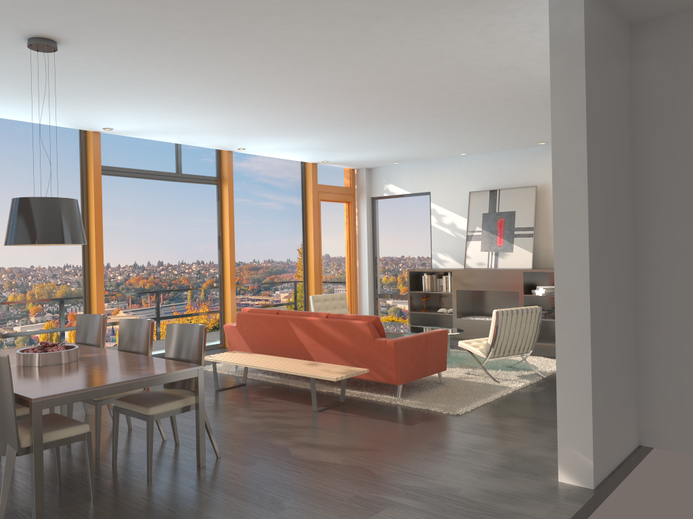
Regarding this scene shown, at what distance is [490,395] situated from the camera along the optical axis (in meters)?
5.97

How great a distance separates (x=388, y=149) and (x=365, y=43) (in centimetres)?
504

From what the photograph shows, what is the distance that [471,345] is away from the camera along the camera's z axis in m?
6.90

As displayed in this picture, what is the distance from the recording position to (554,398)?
19.5 ft

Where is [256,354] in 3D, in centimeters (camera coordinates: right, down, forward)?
(-102, 114, 680)

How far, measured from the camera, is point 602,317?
3876 mm

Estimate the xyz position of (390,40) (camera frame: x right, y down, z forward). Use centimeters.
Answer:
(35, -167, 469)

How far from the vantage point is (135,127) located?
25.1 ft

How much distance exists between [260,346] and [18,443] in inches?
147

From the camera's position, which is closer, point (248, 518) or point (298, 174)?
point (248, 518)

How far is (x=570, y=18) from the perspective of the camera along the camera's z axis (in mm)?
3737

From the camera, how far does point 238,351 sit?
733cm

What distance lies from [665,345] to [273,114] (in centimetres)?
480

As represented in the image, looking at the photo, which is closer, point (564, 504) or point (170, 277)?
point (564, 504)

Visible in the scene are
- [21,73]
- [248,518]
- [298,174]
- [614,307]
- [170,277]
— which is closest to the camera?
[248,518]

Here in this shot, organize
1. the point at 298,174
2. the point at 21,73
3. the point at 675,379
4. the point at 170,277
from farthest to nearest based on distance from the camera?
1. the point at 298,174
2. the point at 170,277
3. the point at 21,73
4. the point at 675,379

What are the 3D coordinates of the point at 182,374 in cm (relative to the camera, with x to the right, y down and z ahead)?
(-113, 83, 414)

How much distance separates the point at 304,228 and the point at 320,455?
6.98 meters

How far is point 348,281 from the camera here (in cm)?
1195

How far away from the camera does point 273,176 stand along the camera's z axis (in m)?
10.6

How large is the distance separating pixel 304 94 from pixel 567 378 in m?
3.94

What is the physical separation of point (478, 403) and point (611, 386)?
1888mm

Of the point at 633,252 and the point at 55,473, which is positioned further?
the point at 633,252
